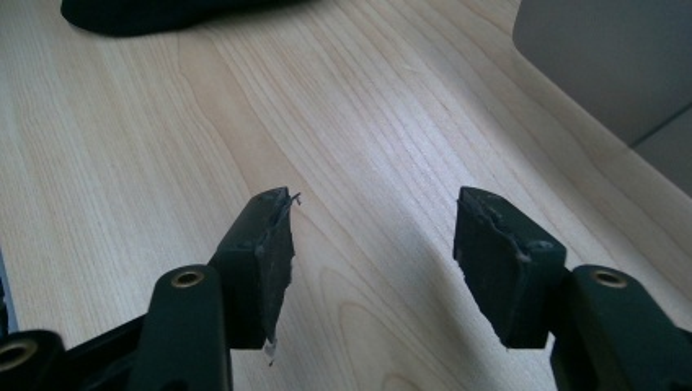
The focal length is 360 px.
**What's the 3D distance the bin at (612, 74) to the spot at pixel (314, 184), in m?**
0.117 m.

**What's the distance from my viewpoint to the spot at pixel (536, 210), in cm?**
13.5 cm.

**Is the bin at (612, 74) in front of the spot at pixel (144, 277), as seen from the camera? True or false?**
True.

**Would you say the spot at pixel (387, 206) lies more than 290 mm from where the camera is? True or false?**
False.

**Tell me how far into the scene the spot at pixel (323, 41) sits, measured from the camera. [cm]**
17.6 cm.

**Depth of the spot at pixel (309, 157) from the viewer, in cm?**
15.7 cm.

